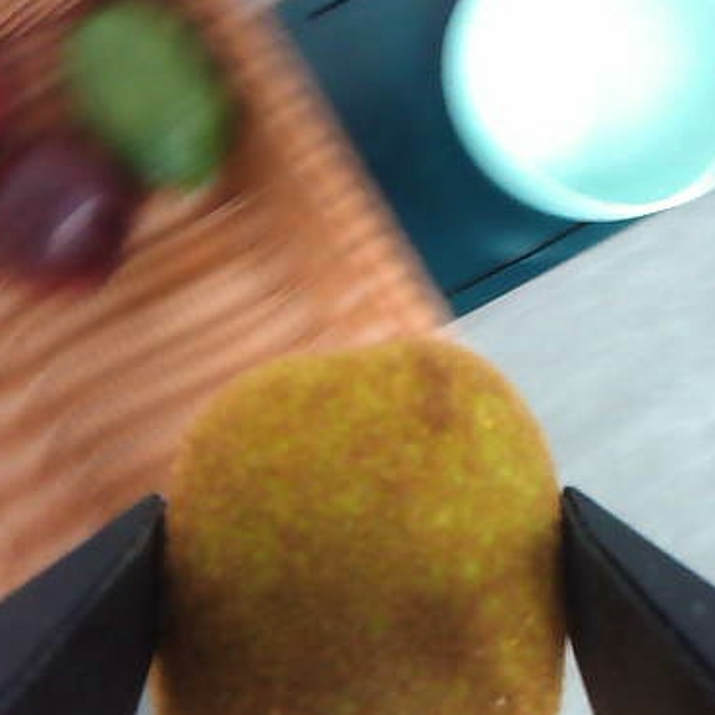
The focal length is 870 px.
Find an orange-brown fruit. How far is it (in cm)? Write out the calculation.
Pixel: (360, 567)
Edges: (169, 554), (557, 554)
Size in pixels = 557 - 169 = 388 px
Real size ~ 4.9 cm
Depth = focal length * real size / size in pixels = 870 * 4.9 / 388 = 11.0 cm
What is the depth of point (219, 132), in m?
0.351
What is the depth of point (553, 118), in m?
0.401
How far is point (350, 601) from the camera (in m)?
0.102
